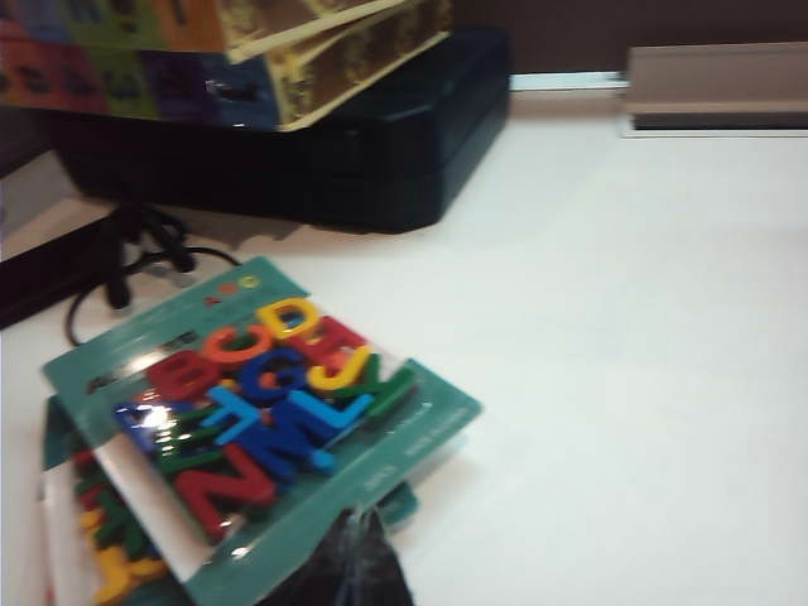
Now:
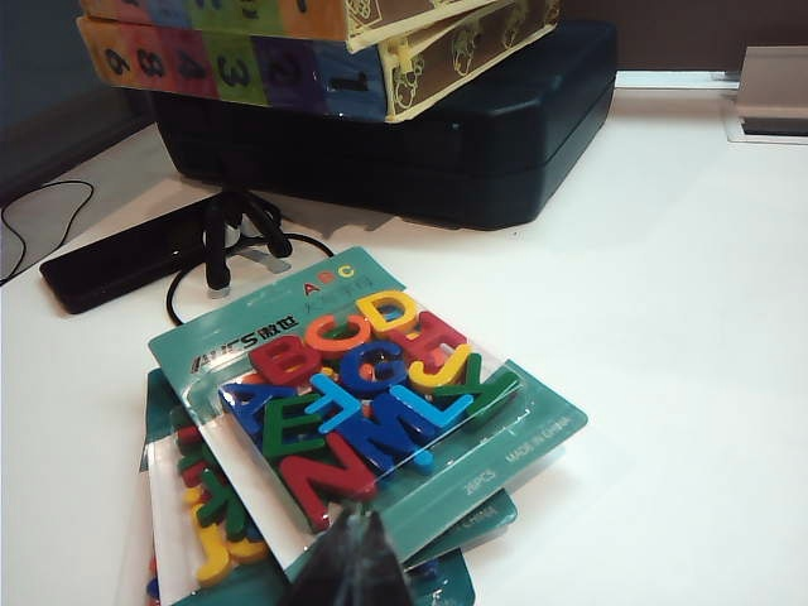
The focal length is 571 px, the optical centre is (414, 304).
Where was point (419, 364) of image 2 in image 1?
[319, 368]
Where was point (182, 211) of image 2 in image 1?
[81, 230]
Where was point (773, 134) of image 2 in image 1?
[657, 128]
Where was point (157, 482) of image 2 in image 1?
[53, 509]
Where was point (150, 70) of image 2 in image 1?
[36, 87]
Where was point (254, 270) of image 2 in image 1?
[159, 287]
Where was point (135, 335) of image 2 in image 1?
[34, 360]
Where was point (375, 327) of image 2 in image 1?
[276, 335]
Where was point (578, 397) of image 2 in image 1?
[476, 388]
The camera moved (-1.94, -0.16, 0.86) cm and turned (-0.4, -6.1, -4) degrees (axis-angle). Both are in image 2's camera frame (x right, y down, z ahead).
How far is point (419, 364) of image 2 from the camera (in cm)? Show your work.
In image 1: (319, 368)
Lens distortion: small
Corrected for the turn = (319, 368) rotated by (0.4, 6.1, 4) degrees = (377, 359)
Parallax in x = 377 - 419 = -42 px
Pixels from centre = 377 - 414 = -37 px
Depth = (focal length * move right - pixels from centre * move ahead) / parallax = (571 * (-1.94) - (-37) * 0.86) / (-42) = (-1107.74 - (-31.82)) / (-42) = -1075.92 / (-42) = 25.6 cm
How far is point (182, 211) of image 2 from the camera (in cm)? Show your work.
In image 1: (81, 230)
Lens distortion: small
Corrected for the turn = (81, 230) rotated by (0.4, 6.1, 4) degrees = (163, 210)
Parallax in x = 163 - 182 = -19 px
Pixels from centre = 163 - 414 = -251 px
Depth = (focal length * move right - pixels from centre * move ahead) / parallax = (571 * (-1.94) - (-251) * 0.86) / (-19) = (-1107.74 - (-215.86)) / (-19) = -891.88 / (-19) = 46.9 cm
